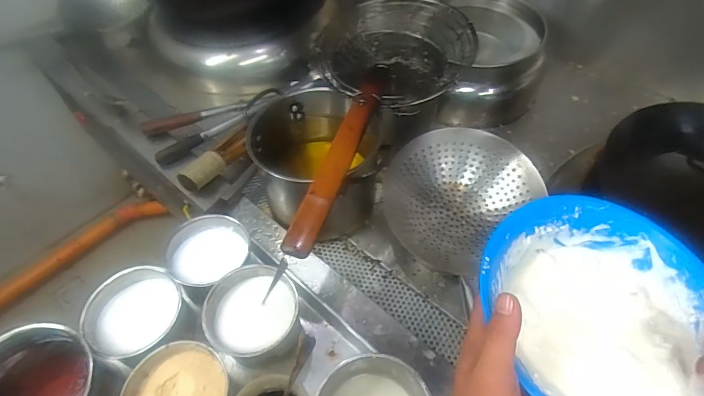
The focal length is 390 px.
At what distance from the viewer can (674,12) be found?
1.351 m

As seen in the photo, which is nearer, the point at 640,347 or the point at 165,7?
the point at 640,347

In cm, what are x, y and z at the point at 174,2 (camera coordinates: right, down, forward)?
(-46.7, -51.6, 104.1)

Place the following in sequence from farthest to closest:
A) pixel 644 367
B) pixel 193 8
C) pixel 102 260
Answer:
1. pixel 102 260
2. pixel 193 8
3. pixel 644 367

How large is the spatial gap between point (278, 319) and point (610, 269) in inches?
15.21

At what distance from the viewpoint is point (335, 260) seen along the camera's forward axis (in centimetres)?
74.4

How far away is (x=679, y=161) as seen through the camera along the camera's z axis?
0.842 metres

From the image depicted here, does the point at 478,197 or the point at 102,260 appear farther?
the point at 102,260

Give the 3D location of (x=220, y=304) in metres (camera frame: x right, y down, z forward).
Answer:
(-0.176, 0.143, 0.530)

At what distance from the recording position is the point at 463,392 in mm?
290

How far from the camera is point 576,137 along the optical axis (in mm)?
965

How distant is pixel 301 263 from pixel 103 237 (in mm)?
1364

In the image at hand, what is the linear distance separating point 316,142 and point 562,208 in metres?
0.501

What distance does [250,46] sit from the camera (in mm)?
1140

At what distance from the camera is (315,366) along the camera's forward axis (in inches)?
21.98

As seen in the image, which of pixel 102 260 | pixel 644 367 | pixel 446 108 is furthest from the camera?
pixel 102 260

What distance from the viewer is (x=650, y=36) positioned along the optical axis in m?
1.441

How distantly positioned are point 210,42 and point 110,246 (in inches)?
41.92

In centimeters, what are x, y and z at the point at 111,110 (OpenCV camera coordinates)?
(-57.1, -20.9, 93.9)

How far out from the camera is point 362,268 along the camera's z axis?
74.0 cm

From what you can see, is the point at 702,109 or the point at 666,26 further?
the point at 666,26

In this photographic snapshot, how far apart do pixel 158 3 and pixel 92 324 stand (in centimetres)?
83.8

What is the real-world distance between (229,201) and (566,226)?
590 millimetres
